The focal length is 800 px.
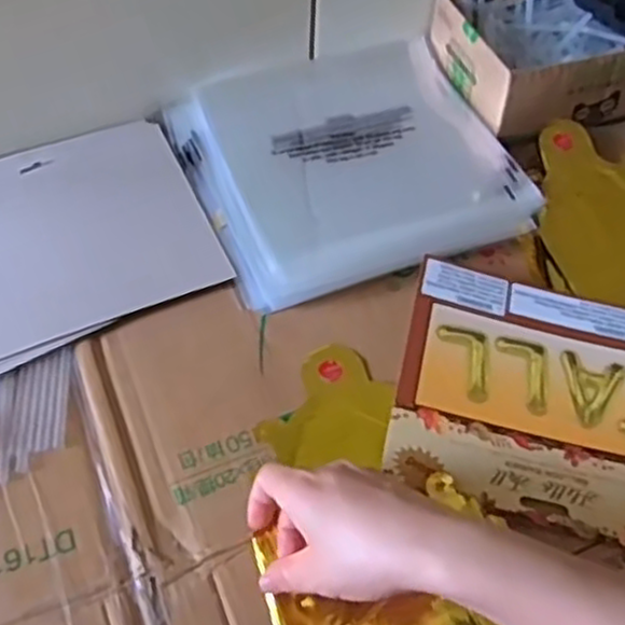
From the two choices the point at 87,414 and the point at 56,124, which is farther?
the point at 56,124

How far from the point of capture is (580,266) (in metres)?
0.63

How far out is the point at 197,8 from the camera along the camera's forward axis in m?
0.69

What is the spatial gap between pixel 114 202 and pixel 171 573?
11.02 inches

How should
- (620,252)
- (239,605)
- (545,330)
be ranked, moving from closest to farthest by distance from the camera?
(239,605) → (545,330) → (620,252)

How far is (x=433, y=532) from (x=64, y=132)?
19.78 inches

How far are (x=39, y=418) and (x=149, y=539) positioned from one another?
10.4 cm

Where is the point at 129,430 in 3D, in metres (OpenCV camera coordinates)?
(-0.111, 0.072, 0.494)

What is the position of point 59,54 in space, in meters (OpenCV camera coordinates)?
(-0.216, -0.221, 0.681)

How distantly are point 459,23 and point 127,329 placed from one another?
353 mm

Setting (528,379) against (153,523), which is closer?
(153,523)

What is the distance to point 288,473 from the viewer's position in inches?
16.36

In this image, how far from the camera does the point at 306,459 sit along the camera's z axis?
482 millimetres

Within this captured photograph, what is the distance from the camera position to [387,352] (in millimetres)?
524

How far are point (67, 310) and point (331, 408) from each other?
0.621 feet

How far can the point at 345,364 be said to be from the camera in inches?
20.64

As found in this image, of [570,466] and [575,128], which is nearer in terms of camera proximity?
[570,466]

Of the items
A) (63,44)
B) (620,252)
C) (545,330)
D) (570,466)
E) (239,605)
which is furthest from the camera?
(63,44)

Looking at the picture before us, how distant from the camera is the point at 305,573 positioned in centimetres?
40.1

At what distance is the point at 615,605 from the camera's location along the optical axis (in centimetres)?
34.1

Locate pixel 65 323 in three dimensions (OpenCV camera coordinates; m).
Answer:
(-0.163, 0.007, 0.532)

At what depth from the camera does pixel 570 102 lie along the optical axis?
62.6 centimetres

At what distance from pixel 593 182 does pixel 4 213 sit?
0.45 metres
